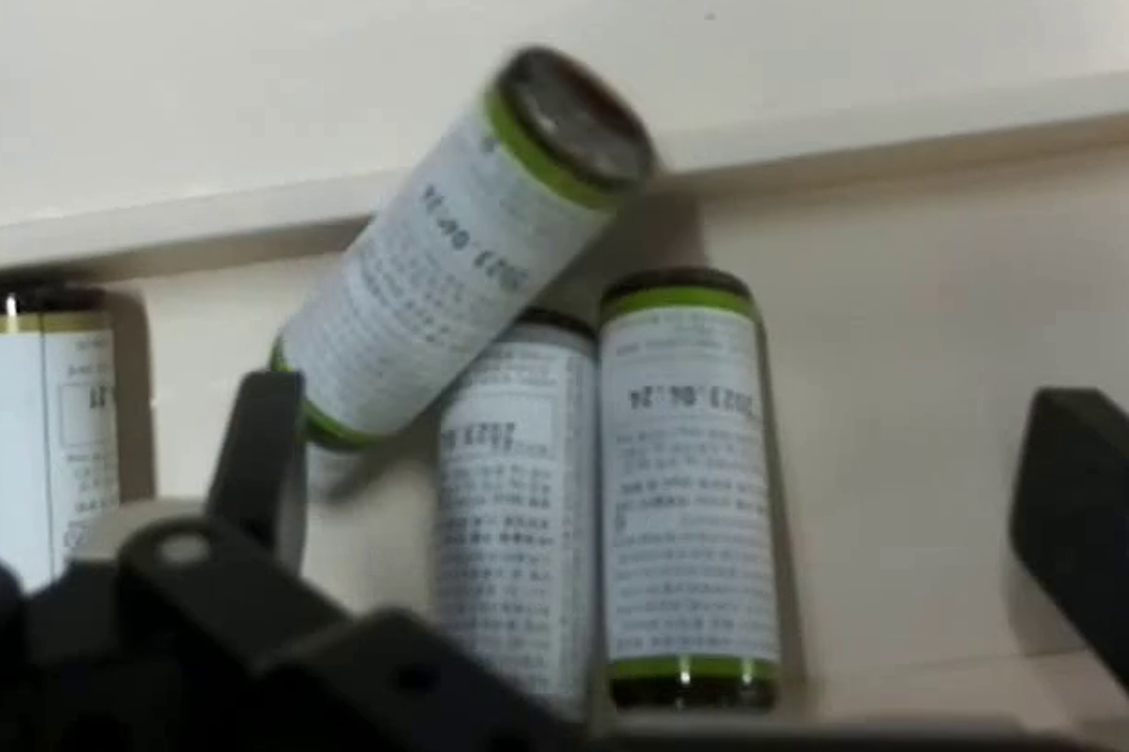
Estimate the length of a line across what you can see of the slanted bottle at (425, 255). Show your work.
Actual span: about 2.5 cm
Endpoints: (378, 212), (505, 329)
Span in the image = sqrt((505 - 378)^2 + (329 - 212)^2) = 173 px
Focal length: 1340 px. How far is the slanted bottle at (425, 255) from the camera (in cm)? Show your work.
Depth = focal length * actual span / span in the image = 1340 * 2.5 / 173 = 19.4 cm
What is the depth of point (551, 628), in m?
0.199
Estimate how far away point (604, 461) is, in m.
0.208
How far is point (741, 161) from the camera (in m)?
0.204
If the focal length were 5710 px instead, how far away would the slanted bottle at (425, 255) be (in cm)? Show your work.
Depth = focal length * actual span / span in the image = 5710 * 2.5 / 173 = 82.5 cm
